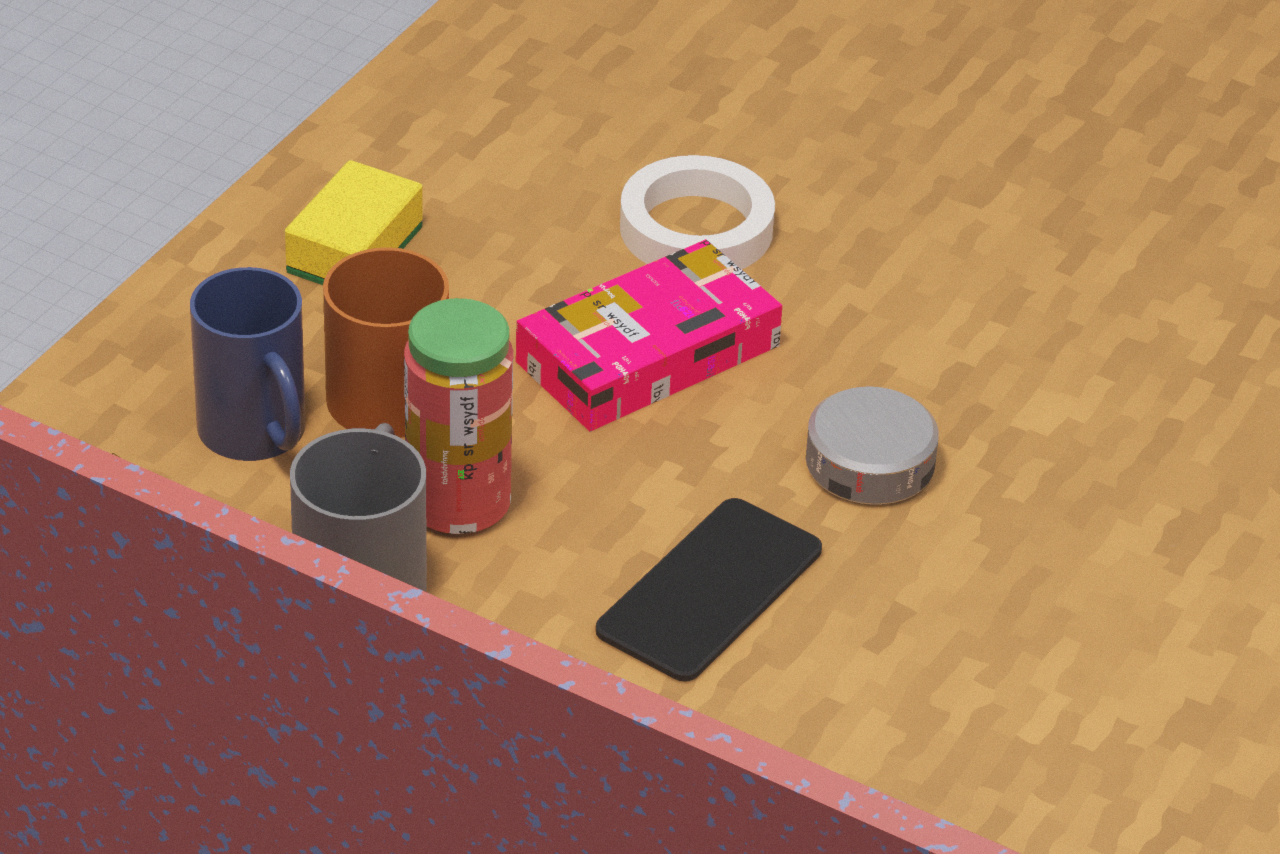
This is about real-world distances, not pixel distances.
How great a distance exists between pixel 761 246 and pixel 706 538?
0.301 metres

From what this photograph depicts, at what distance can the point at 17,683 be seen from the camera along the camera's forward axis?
1927 mm

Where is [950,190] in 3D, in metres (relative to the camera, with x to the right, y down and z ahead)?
(0.223, -0.170, 2.659)

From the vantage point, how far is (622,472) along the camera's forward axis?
242.0cm

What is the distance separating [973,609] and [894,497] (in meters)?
0.104

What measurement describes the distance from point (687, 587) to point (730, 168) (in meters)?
0.415

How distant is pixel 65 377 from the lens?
2471 mm

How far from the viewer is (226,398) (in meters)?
2.382

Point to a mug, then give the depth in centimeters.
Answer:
(363, 500), 233.6 centimeters

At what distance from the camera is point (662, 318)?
2.480 metres

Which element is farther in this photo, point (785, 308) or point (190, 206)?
point (190, 206)

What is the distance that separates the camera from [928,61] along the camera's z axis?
9.112 feet

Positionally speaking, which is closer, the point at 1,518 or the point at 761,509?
the point at 1,518

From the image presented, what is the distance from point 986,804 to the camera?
7.249 ft

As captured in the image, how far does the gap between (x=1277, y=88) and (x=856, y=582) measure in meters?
0.642

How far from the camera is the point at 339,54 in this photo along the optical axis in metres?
4.017

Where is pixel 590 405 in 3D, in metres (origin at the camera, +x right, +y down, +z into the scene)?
(-0.032, -0.014, 2.432)

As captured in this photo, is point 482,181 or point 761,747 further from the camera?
point 482,181
